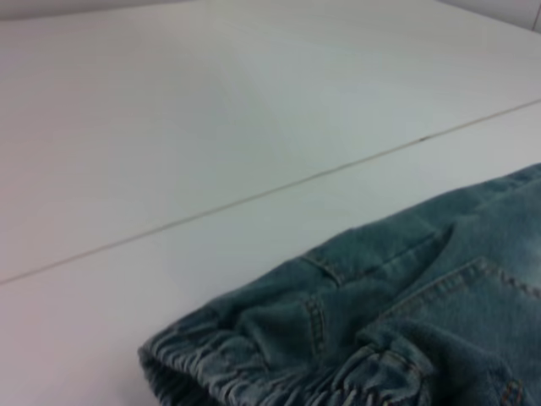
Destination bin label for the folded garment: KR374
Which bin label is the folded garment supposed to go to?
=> KR374
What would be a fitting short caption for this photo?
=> Denim garment on a white surface
Pixel (208, 19) and the elastic waist at (279, 381): which one is nearer to the camera?
=> the elastic waist at (279, 381)
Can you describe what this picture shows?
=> A denim garment with a gathered elastic waistband lies on a white surface that has a thin seam line running across it.
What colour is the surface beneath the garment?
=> The surface is white.
